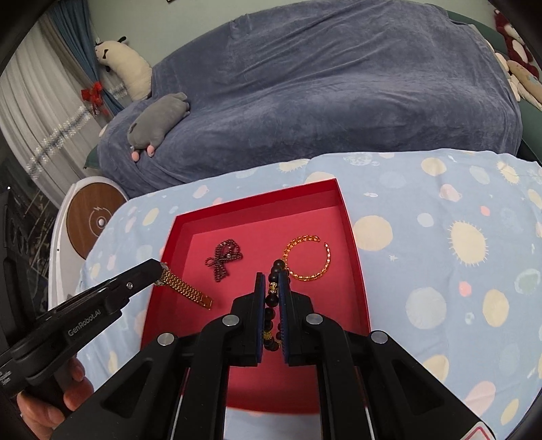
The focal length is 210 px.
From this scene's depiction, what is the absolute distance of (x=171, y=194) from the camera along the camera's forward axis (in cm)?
45.9

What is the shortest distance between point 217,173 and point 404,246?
806mm

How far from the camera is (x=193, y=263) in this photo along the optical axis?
0.975 ft

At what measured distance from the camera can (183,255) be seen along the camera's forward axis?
30.1 centimetres

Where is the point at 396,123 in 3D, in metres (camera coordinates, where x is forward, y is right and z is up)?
(0.579, 0.439, 0.367)

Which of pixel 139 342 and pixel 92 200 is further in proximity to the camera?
pixel 92 200

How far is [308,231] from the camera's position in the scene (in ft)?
0.877

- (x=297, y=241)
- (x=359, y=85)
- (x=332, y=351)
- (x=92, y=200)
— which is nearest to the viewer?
(x=332, y=351)

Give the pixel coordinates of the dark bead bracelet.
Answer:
(276, 267)

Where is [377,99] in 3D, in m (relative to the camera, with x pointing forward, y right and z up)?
(0.566, 0.368, 0.447)

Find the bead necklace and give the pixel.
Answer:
(225, 257)

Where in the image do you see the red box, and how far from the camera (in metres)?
(257, 200), 0.275 metres

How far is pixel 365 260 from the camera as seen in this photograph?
22.0cm

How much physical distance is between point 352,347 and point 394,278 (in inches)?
6.63

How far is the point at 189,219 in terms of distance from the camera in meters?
0.305

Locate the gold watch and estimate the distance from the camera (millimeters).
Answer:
(185, 288), 193 millimeters

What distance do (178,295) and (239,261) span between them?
4.16 inches

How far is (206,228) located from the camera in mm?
320

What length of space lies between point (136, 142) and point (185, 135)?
1.049 feet

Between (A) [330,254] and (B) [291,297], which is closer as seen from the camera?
(B) [291,297]

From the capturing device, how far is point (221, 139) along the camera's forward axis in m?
0.776

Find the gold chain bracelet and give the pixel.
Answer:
[308, 257]
